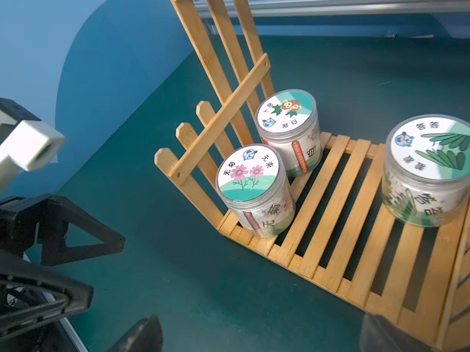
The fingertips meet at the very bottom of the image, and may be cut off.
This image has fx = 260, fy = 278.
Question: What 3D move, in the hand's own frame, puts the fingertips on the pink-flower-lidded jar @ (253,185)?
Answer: left 0.007 m, down 0.041 m, forward 0.202 m

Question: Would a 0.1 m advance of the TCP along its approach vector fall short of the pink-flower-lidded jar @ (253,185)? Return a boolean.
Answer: true

